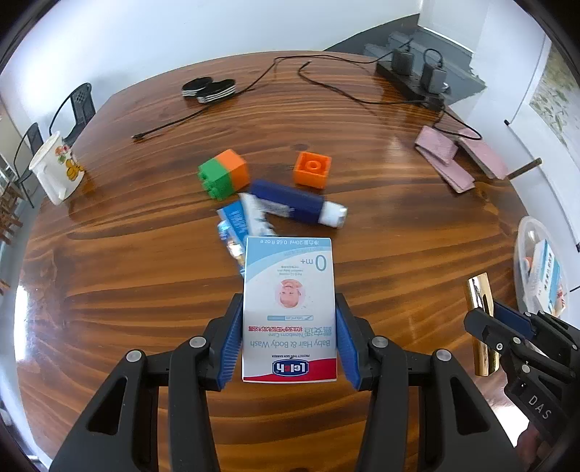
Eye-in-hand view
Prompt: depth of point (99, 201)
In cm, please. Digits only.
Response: 22.9

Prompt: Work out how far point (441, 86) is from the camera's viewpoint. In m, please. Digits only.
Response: 0.298

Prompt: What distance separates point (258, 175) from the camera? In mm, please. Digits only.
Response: 236

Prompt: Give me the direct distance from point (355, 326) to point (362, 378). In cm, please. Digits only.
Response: 2.7

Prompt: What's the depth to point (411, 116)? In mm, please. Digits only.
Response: 317

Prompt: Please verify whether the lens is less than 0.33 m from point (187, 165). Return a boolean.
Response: true

